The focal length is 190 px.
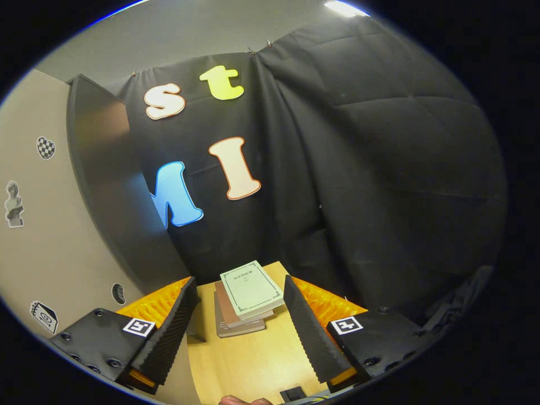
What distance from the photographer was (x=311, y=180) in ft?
2.68

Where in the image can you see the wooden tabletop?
[249, 360]

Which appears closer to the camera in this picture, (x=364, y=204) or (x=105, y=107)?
(x=105, y=107)

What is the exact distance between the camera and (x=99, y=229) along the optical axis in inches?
7.96

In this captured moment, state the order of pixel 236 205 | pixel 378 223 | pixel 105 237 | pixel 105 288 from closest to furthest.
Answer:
1. pixel 105 288
2. pixel 105 237
3. pixel 378 223
4. pixel 236 205

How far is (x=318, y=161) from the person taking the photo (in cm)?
74.3

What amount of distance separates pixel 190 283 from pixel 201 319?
23.01 inches

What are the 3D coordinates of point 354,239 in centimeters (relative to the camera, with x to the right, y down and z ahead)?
(38.5, 18.2, 72.7)

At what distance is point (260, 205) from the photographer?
2.837ft

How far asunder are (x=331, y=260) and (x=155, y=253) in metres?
0.81

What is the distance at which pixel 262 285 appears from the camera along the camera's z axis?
1.778 ft

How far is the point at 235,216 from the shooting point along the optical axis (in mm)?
824

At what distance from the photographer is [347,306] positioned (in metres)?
0.09

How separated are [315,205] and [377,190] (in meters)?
0.32

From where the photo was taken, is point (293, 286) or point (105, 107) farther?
point (105, 107)

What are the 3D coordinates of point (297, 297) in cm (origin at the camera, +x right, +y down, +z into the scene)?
(2.3, 7.5, 11.0)

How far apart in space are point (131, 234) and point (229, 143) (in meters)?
0.62

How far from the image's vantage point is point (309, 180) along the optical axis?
0.82 metres
